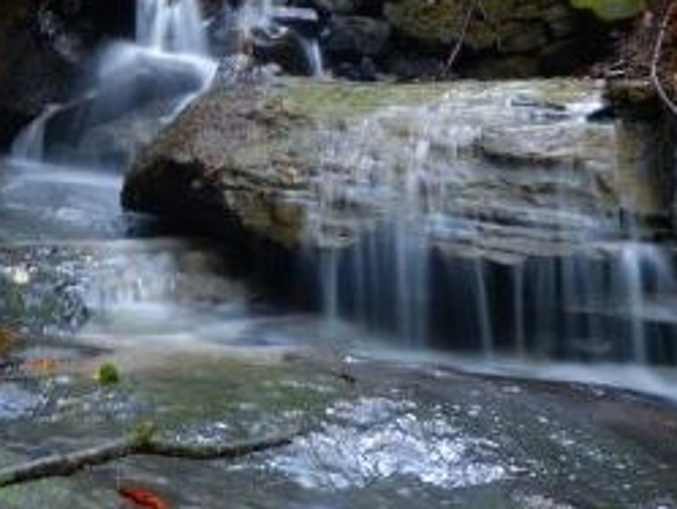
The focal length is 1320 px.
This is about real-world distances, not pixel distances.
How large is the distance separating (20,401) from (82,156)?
5.36 metres

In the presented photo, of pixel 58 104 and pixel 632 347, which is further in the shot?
pixel 58 104

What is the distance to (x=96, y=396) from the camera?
493 cm

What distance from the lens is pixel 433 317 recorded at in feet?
23.5

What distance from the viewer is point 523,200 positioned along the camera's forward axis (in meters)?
7.16

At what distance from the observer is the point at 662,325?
698 cm

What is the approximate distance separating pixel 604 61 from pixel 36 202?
13.3 feet

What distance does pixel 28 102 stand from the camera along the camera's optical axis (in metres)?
9.99

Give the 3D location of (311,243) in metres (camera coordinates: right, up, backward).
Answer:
(-0.15, 0.06, -7.29)

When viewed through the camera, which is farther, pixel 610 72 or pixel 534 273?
pixel 610 72

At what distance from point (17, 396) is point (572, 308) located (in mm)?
3240

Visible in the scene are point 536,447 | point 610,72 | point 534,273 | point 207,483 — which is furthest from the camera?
point 610,72

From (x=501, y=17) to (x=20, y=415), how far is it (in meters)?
6.27

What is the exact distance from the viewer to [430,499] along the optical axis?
446cm

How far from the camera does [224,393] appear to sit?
17.1ft

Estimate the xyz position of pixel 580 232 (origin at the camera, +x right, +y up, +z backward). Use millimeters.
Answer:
(1242, 119, -7018)

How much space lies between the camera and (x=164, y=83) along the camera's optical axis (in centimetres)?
1028

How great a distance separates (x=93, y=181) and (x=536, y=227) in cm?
385

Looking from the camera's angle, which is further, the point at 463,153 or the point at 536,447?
the point at 463,153

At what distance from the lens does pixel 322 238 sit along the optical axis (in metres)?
7.28

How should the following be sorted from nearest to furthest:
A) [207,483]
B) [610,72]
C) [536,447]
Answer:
[207,483] → [536,447] → [610,72]

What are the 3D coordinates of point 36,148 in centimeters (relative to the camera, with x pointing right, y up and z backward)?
(-232, 81, -994)

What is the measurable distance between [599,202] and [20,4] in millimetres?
4906
